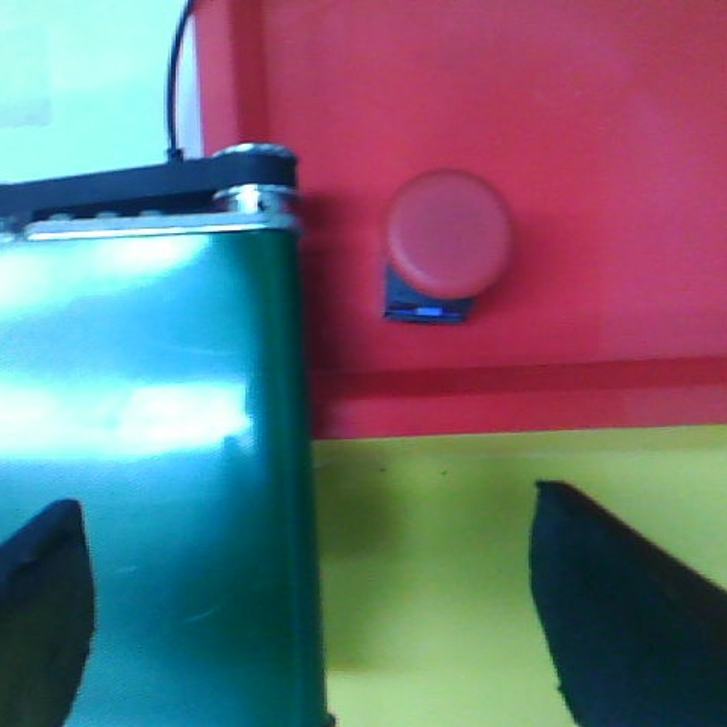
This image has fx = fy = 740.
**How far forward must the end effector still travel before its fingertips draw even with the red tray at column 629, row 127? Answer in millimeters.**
210 millimeters ahead.

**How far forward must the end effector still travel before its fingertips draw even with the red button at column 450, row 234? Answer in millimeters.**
114 millimeters ahead.

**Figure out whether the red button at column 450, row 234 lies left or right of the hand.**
Right, no doubt.

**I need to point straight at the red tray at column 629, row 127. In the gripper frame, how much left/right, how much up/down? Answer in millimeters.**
It's 124 millimeters right and 47 millimeters up in the gripper's frame.

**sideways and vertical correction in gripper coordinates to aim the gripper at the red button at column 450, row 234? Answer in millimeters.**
You'd move 39 millimeters right and 26 millimeters up.

